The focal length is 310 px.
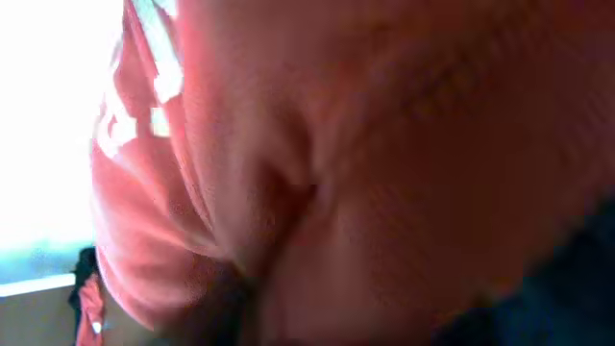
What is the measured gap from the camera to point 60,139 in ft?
1.552

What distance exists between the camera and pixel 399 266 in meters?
0.069

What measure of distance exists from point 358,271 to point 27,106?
0.504 m

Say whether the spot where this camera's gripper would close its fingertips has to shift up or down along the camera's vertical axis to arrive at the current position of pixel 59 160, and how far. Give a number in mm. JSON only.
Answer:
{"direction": "up", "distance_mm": 53}

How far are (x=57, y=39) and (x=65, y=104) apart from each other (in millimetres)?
105

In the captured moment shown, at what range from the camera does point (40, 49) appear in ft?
1.123

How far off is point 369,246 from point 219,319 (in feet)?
0.117

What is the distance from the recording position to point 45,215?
65.8 centimetres

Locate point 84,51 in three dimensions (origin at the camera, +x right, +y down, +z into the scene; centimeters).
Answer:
(-25.6, -14.0, 35.9)

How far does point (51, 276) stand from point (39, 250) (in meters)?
0.268

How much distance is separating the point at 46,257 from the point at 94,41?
0.791 metres

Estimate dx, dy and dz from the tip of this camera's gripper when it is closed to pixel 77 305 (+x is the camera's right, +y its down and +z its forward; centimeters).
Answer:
(-61.1, 32.4, 73.4)

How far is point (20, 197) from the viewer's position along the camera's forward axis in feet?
1.879

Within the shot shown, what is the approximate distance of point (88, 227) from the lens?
0.778 m

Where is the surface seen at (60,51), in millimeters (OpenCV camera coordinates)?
(-277, -136, 350)

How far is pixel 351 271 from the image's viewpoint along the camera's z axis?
0.071 m

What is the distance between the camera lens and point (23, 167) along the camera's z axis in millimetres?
503

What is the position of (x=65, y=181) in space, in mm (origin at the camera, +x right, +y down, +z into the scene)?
(-443, 18, 573)

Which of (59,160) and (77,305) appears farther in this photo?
(77,305)

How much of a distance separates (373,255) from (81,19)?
15.83 inches

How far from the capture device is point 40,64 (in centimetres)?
35.6
